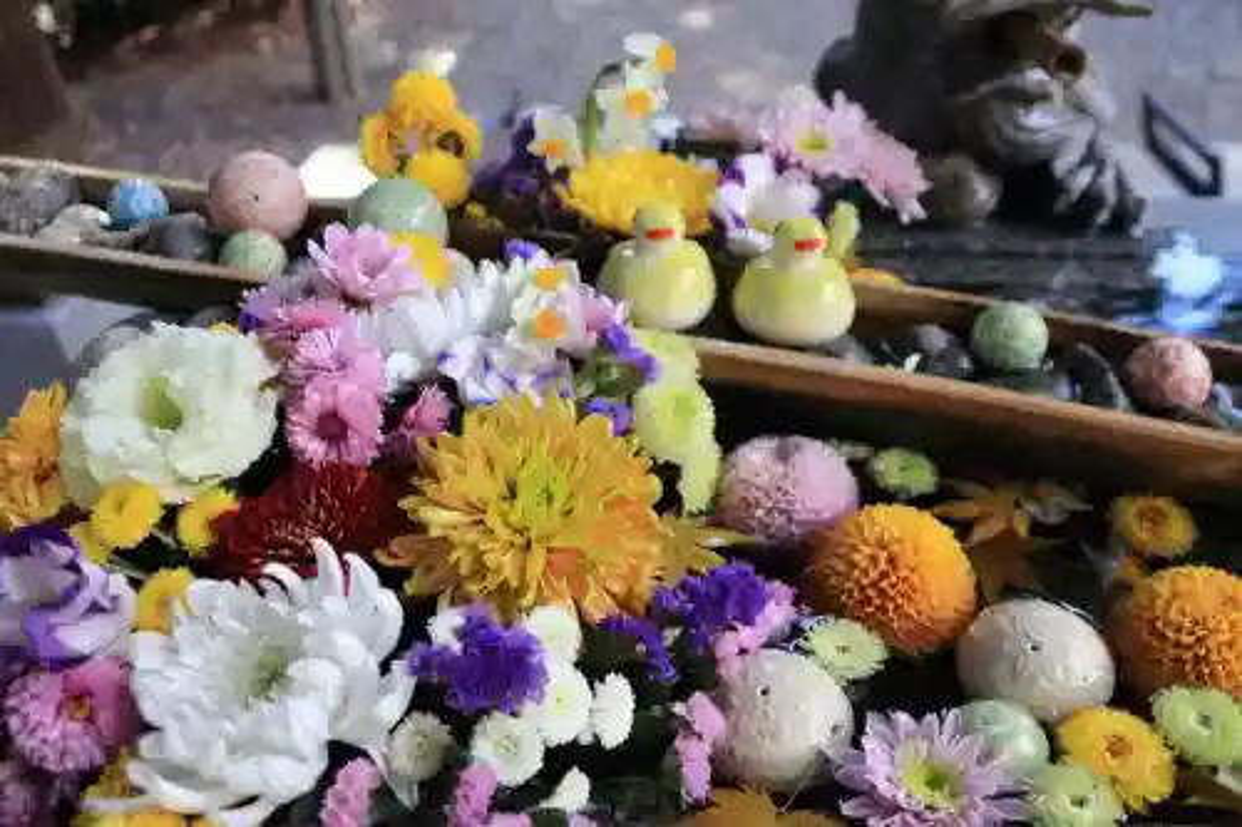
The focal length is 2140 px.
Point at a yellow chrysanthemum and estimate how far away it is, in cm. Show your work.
Pixel: (537, 512)
Edge pixels: (408, 497), (666, 530)
Span in pixels = √((666 - 408)² + (530 - 497)²) = 260 px
Real span ≈ 9.0 cm
Distance from the camera = focal length · real span / span in pixels = 2140 · 9.0 / 260 = 74.1 cm
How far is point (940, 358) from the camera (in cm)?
89.8
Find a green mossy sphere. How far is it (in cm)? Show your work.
Pixel: (401, 209)
Edge pixels: (353, 202), (448, 219)
Span in pixels = √((448 - 353)² + (219 - 202)²) = 97 px
Real span ≈ 4.3 cm
Distance from the camera = focal length · real span / span in pixels = 2140 · 4.3 / 97 = 94.9 cm
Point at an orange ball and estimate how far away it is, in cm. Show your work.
Pixel: (895, 577)
Edge pixels: (813, 542), (974, 607)
Span in pixels = √((974 - 813)² + (607 - 542)²) = 174 px
Real span ≈ 6.5 cm
Distance from the camera = focal length · real span / span in pixels = 2140 · 6.5 / 174 = 79.9 cm
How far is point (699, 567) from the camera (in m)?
0.79
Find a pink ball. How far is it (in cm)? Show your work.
Pixel: (786, 488)
Edge pixels: (721, 492), (855, 483)
Span in pixels = √((855 - 721)² + (492 - 483)²) = 134 px
Real span ≈ 5.3 cm
Distance from the camera = focal length · real span / span in pixels = 2140 · 5.3 / 134 = 84.6 cm
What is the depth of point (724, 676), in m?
0.77
